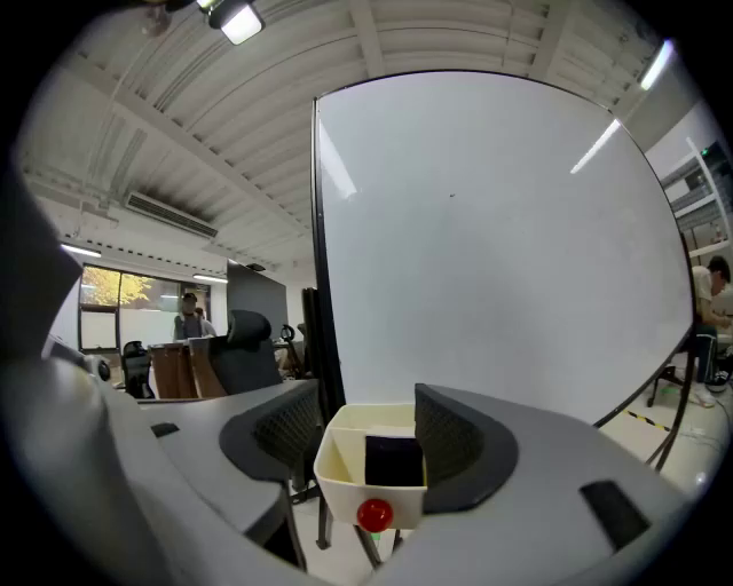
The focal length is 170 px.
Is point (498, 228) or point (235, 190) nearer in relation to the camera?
point (498, 228)

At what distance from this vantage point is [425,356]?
20.2cm

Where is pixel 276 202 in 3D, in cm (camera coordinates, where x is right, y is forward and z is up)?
(-129.9, 213.6, 127.7)

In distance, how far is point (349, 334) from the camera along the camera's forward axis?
0.225m

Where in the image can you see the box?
[343,482]

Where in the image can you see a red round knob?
(375, 516)

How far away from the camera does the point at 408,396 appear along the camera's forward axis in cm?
20.0

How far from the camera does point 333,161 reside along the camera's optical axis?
0.269 metres

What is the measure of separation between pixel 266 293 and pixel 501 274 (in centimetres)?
184.5

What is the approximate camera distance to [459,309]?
199 millimetres

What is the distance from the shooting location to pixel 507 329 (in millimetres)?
182

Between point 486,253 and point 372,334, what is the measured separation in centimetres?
18.3

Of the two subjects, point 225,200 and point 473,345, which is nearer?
point 473,345

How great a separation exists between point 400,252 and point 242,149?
7.180 ft

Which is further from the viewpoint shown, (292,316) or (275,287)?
(292,316)

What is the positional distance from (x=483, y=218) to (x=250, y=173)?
2.416m

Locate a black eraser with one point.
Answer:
(394, 460)

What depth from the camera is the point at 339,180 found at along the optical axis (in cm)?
25.9

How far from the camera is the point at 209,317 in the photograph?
9.678ft

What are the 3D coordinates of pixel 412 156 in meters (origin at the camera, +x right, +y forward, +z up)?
(0.073, 0.236, 0.221)
